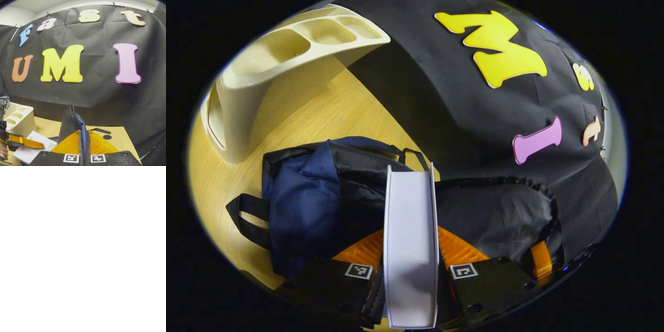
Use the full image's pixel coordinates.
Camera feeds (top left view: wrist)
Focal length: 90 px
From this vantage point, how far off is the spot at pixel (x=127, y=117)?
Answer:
53.6 cm
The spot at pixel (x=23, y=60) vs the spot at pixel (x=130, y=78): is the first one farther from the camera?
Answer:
Yes
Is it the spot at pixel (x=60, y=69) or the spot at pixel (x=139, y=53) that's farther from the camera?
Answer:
The spot at pixel (x=60, y=69)
